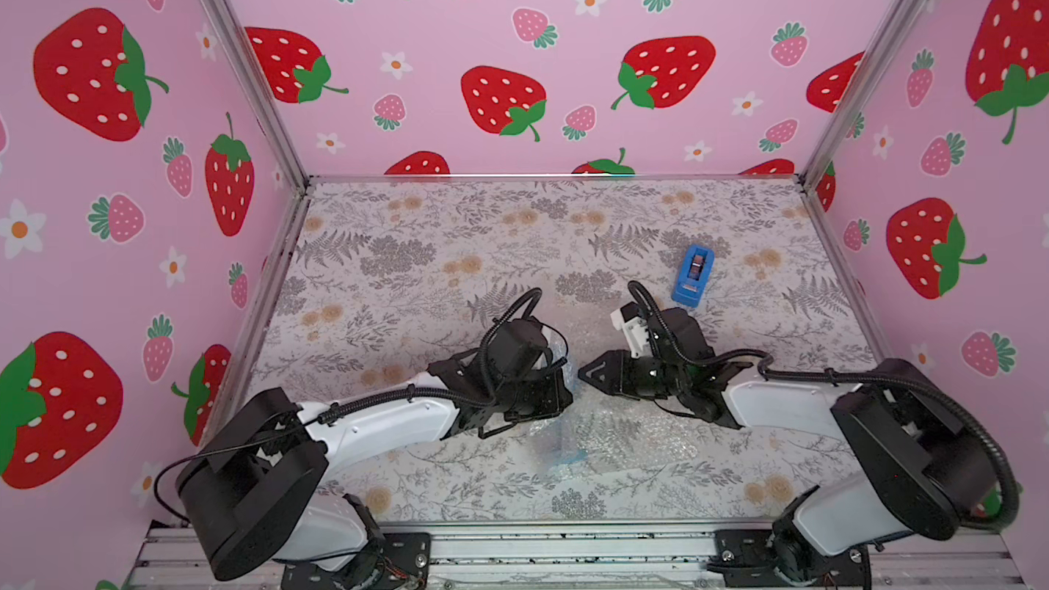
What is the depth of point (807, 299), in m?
1.041
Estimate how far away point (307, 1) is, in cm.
95.2
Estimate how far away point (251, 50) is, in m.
1.013
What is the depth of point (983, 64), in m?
0.805
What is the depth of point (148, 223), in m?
0.774
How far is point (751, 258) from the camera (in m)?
1.105
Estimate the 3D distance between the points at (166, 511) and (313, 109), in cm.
83.6
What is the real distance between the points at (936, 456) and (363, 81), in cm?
105.5
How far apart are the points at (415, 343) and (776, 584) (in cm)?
66.0
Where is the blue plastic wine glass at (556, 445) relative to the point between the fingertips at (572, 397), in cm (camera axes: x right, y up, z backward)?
-2.8, -5.7, 4.2
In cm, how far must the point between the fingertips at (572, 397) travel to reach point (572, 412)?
6.8
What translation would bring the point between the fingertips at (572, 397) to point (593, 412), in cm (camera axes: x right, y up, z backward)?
3.9, -4.3, -5.5
